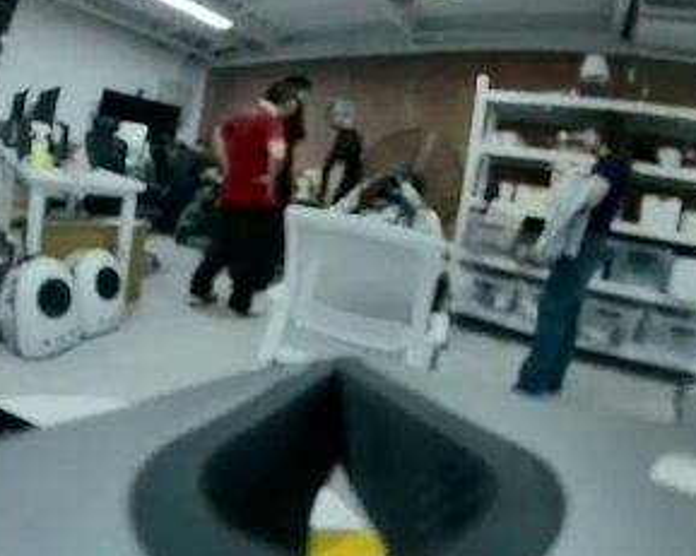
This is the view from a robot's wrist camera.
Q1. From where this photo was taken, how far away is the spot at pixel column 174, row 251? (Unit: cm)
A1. 323.9 cm.

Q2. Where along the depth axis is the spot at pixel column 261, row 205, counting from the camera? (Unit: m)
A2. 2.160 m.

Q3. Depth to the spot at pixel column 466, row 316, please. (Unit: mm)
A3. 3066 mm.

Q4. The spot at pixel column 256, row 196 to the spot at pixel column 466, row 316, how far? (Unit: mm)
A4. 1993 mm.

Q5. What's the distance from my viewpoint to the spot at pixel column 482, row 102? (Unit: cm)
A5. 248.9 cm.

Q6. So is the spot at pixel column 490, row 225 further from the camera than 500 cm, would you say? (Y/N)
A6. N.

